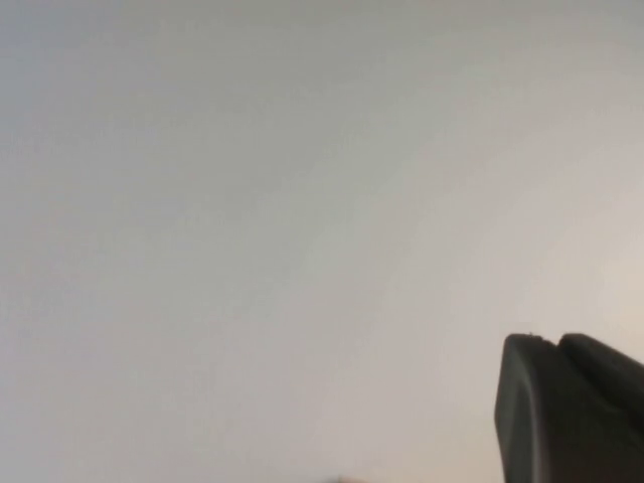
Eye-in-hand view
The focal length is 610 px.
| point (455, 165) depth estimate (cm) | 66.0 |
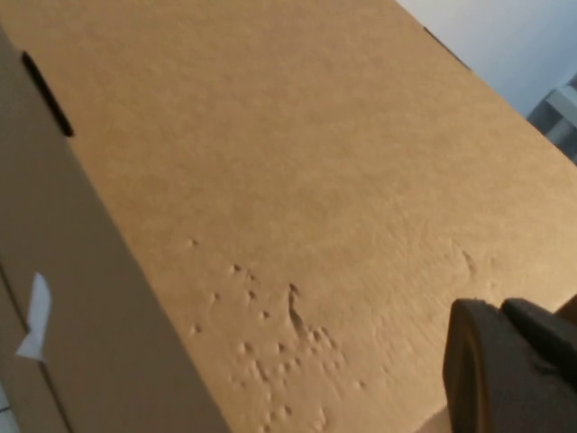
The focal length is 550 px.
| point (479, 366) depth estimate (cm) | 9.1 |
